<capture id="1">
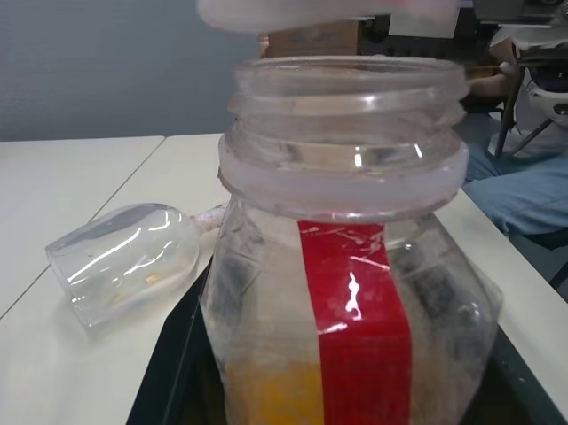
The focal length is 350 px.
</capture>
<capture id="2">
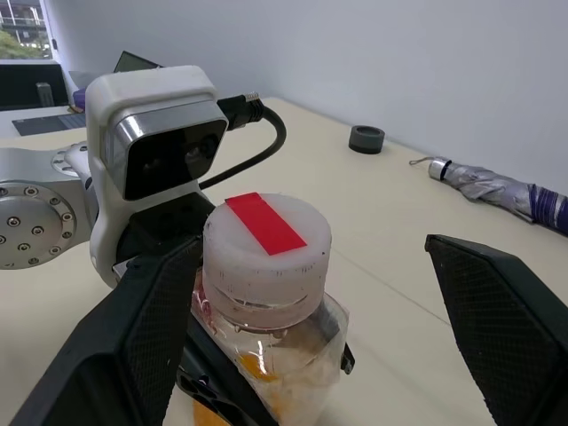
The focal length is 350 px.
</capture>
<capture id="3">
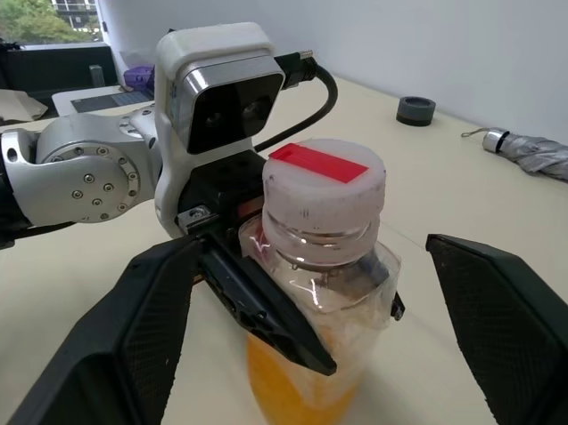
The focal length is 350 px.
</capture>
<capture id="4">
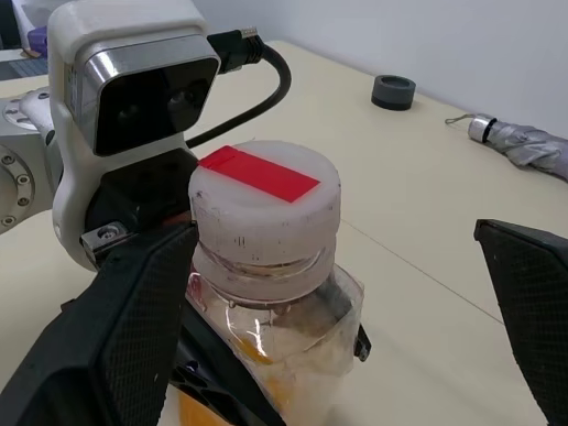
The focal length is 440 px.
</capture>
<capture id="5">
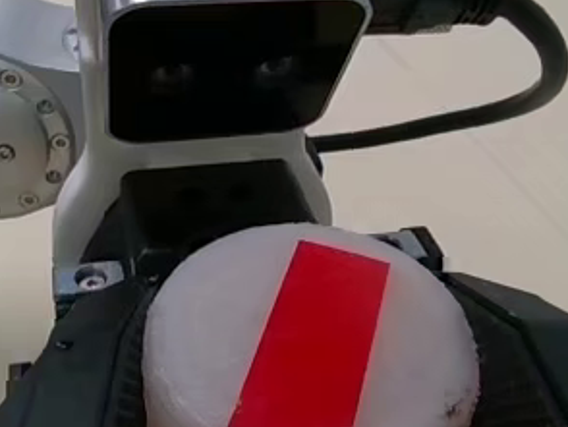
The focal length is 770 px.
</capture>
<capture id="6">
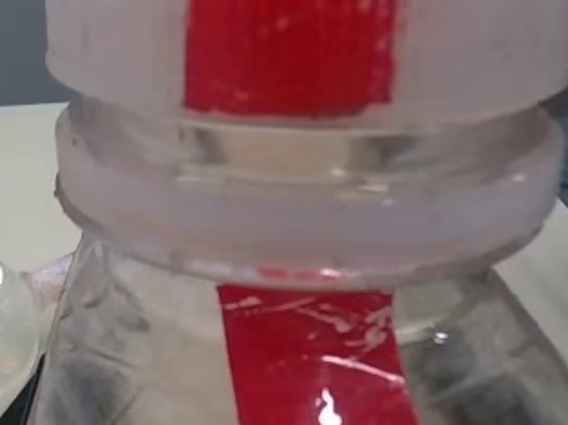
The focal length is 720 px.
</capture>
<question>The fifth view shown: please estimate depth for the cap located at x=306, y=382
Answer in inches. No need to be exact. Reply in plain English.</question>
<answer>3 inches from the camera.</answer>
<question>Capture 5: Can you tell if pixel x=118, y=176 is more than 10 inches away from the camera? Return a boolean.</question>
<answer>False</answer>
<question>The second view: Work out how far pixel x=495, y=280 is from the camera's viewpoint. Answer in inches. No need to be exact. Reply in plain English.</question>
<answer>Approximately 3 inches.</answer>
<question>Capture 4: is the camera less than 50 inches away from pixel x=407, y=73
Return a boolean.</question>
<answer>True</answer>
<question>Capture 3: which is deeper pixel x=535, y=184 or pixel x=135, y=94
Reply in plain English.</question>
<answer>Pixel x=135, y=94, by depth.</answer>
